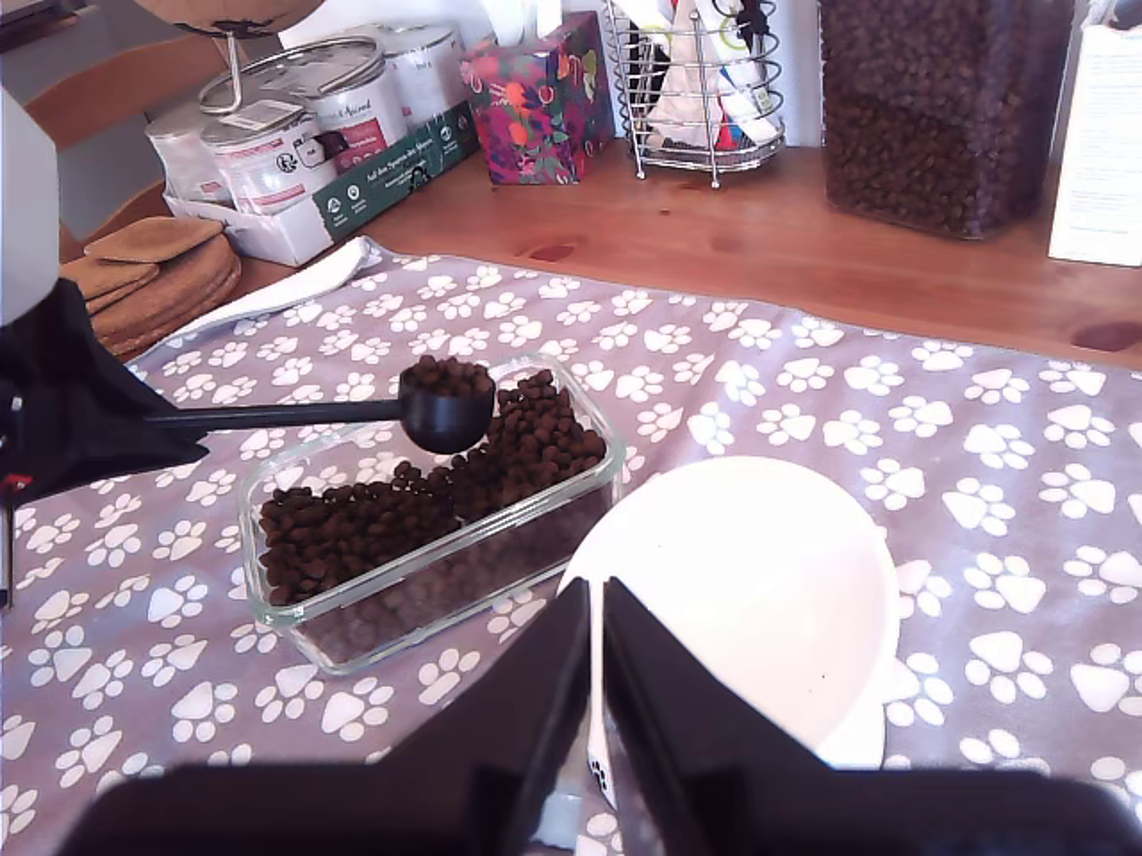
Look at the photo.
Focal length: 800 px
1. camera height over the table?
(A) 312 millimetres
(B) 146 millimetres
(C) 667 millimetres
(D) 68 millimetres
A
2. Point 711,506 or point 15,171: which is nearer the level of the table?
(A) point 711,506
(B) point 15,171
A
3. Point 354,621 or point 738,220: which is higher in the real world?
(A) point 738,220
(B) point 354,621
B
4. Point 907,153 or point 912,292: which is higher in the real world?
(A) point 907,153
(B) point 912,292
A
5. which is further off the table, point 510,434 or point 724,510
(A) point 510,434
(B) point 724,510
B
